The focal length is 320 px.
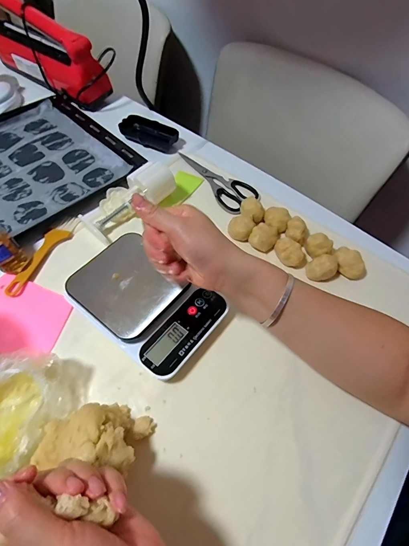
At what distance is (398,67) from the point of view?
1.990 ft

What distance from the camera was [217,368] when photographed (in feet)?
1.230

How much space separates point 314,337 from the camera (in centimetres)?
32.3

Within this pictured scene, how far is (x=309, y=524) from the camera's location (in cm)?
30.1

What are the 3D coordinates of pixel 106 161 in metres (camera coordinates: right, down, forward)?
(-0.173, -0.197, 0.564)

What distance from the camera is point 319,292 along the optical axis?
1.109 feet

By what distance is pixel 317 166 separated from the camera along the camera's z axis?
28.40 inches

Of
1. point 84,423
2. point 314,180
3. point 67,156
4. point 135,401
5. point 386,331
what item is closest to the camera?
point 84,423

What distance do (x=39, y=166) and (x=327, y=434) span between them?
0.593 metres

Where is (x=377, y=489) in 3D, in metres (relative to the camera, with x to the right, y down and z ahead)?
(0.172, 0.215, 0.319)

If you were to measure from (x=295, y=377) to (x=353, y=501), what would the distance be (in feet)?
0.409

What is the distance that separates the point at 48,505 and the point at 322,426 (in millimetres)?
273

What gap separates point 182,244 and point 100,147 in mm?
369

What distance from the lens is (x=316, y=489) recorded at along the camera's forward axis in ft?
1.046

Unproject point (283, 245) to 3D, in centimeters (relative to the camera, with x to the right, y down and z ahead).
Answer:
(11.2, -3.9, 45.2)

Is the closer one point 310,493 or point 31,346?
point 310,493

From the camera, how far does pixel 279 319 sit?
33.0 centimetres

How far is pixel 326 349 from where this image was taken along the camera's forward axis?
32.4cm

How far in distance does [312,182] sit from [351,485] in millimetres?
620

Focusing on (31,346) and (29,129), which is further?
(29,129)

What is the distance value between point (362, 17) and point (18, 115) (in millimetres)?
687

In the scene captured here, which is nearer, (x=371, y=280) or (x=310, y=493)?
(x=310, y=493)

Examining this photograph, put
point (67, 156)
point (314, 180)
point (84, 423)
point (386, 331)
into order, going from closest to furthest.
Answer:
point (84, 423) < point (386, 331) < point (67, 156) < point (314, 180)
